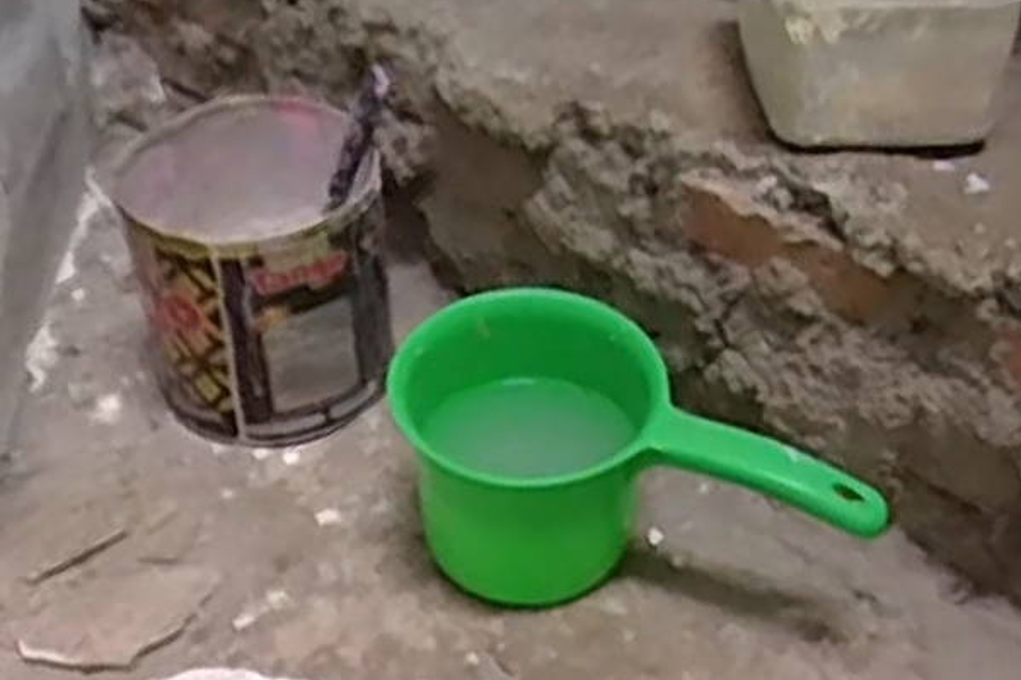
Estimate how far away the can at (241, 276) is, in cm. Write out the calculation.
Edges: (252, 94), (252, 448)
True size ≈ 21.2 cm
Apparent size = 448 - 94 = 354 px
Focal length ≈ 1330 px
Distance = focal length * true size / apparent size = 1330 * 21.2 / 354 = 79.6 cm
